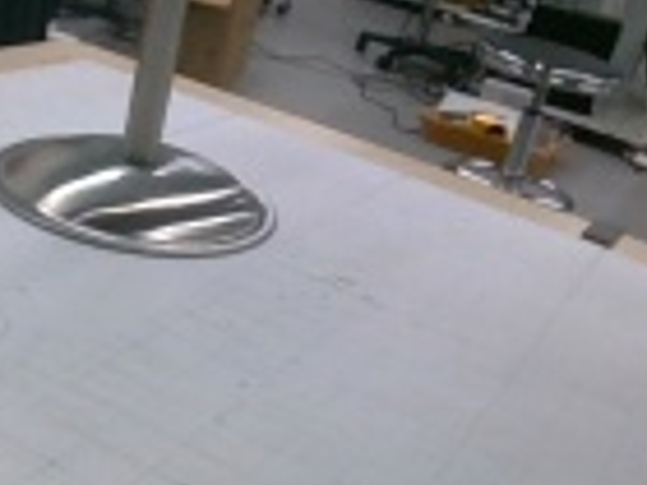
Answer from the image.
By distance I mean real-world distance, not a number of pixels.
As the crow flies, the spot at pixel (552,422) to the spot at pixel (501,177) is 220 centimetres.
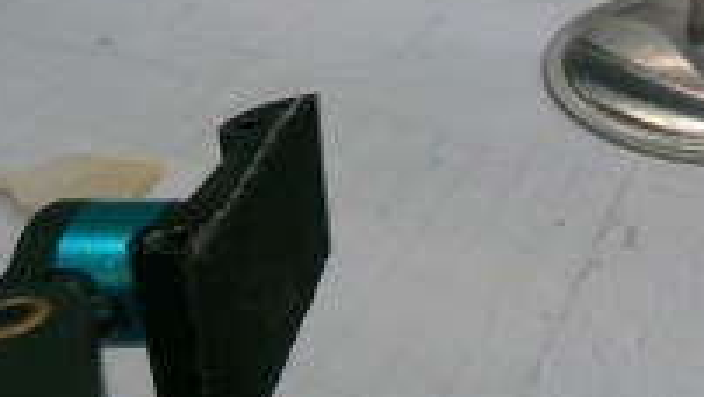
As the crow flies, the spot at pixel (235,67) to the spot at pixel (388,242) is 16 centimetres.
